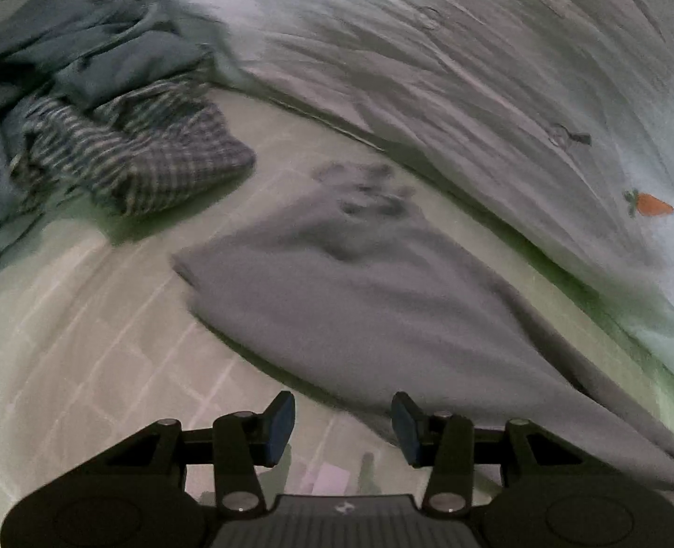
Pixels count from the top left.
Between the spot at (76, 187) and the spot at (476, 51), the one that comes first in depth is the spot at (76, 187).
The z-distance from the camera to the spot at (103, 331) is 7.5 inches.
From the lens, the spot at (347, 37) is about 13.2 inches away.
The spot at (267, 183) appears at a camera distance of 12.5 inches.
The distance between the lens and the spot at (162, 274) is 9.0 inches.
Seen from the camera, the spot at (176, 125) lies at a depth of 10.3 inches.
